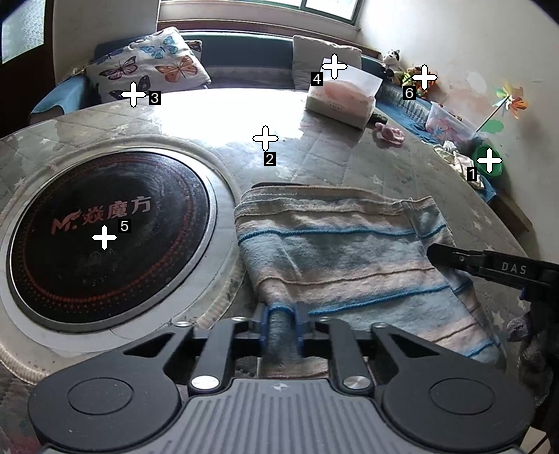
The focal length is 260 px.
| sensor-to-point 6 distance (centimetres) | 162.8 |
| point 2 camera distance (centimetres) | 34.3 |
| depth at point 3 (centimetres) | 100.3 |
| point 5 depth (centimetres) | 19.5 |
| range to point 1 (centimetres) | 128.1 |
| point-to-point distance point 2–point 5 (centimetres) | 24.7 |
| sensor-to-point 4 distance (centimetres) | 40.9 |
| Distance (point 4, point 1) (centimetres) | 159.4 |
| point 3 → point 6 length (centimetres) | 217.4 |
